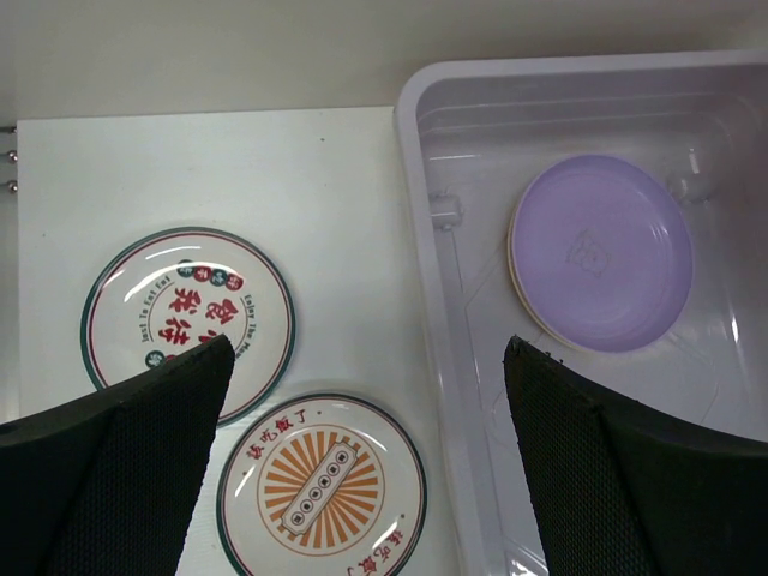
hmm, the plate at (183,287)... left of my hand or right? left
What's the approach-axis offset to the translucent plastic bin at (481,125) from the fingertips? about 32.9 centimetres
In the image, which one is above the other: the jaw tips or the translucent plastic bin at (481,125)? the translucent plastic bin at (481,125)
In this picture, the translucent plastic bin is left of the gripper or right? right
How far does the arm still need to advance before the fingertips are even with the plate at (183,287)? about 18.9 centimetres
